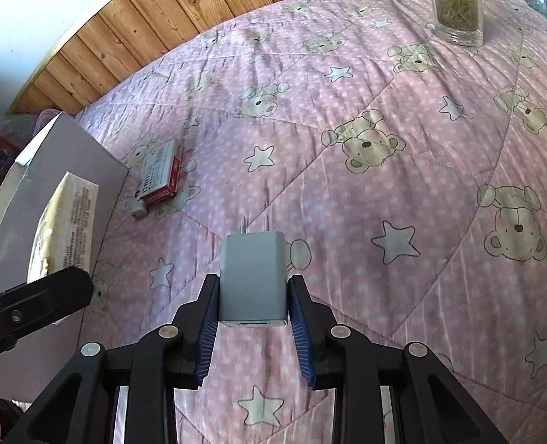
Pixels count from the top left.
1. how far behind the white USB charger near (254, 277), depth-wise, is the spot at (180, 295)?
Something like 0.070 m.
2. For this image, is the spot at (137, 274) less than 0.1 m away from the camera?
no
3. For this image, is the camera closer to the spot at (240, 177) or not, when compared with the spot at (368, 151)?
no
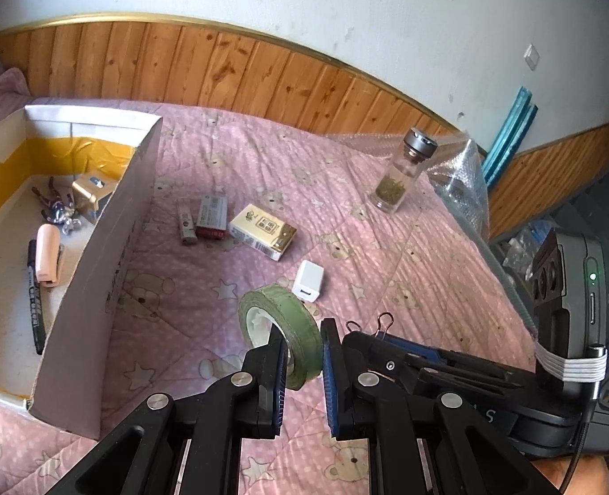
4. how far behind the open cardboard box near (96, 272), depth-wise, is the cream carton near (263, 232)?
Something like 0.198 m.
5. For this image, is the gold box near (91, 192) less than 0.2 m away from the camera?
no
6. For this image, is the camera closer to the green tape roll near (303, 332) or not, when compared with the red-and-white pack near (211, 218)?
yes
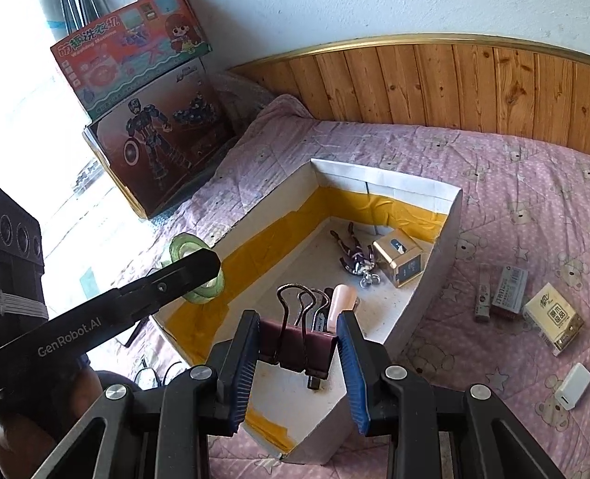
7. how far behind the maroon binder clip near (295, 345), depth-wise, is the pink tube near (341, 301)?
Something like 0.212 m.
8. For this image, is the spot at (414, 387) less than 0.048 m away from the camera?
no
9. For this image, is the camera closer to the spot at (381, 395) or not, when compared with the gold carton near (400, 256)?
yes
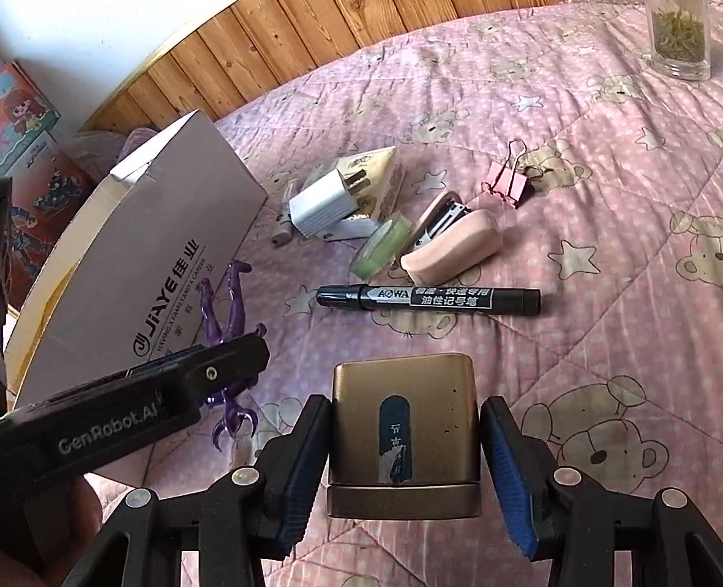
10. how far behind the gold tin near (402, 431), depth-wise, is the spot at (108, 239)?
Something like 0.122 m.
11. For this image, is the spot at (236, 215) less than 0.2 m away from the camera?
no
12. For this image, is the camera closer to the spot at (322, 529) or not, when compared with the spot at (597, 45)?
yes
